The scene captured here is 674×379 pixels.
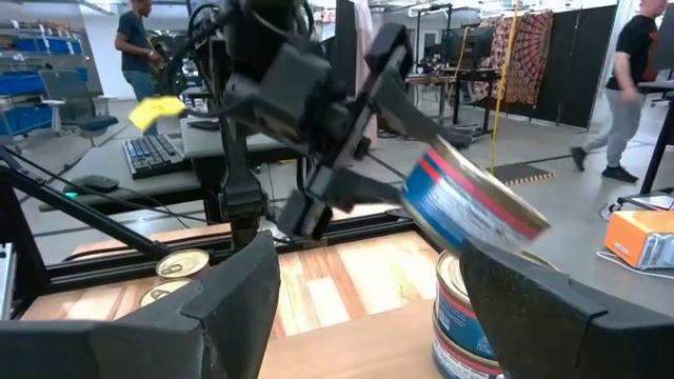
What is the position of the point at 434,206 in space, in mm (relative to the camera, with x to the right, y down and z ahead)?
(54, 10, 199)

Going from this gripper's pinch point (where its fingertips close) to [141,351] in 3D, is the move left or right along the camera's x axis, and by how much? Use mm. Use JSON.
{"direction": "left", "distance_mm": 36}

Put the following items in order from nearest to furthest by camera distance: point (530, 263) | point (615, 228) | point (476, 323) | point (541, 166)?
point (530, 263), point (476, 323), point (615, 228), point (541, 166)

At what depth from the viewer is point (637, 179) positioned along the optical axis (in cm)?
320.1

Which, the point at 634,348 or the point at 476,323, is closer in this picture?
the point at 634,348

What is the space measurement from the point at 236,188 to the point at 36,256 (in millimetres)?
346

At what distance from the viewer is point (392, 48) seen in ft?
0.873

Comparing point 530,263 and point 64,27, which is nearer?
point 530,263

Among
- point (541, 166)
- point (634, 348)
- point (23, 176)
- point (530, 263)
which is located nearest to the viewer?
point (634, 348)

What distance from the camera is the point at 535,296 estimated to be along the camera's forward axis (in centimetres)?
7.0

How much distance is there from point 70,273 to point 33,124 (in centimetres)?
455.0

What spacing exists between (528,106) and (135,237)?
6.167m

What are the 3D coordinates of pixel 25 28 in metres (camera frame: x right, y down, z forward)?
(-4.070, -2.079, 4.361)

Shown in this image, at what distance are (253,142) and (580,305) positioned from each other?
3.249 ft

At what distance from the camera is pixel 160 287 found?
538mm

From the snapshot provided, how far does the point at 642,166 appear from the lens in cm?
347.6

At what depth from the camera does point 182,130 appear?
1147 mm

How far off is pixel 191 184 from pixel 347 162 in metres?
0.751

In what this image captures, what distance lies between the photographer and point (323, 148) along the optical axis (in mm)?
269

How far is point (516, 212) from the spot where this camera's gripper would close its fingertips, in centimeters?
10.9

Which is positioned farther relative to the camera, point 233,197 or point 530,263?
point 233,197

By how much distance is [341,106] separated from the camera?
26.7 cm

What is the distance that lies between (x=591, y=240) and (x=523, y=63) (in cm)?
402.2

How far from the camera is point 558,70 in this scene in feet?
16.532

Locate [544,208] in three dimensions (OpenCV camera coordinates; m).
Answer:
(1.660, 0.152, 2.768)

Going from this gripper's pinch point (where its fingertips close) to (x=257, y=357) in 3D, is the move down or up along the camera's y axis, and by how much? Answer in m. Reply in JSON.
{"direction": "down", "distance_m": 0.023}

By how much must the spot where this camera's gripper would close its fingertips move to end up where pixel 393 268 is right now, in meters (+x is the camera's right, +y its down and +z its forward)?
(0.087, 0.130, 0.536)
